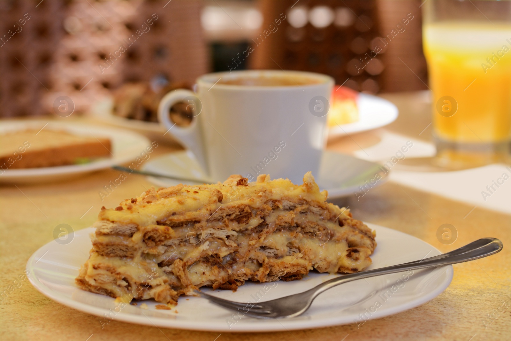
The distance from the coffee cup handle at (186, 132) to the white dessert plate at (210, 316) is 22.2 centimeters.
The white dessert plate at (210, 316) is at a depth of 32.3 centimeters.
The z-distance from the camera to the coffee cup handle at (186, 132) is 52.7 centimeters.
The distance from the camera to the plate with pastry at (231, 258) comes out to 36.1 centimeters.
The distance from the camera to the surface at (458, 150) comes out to 59.5 centimeters.
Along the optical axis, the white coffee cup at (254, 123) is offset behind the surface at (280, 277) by 12.3 centimeters.
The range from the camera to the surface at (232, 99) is 48.6 centimeters.
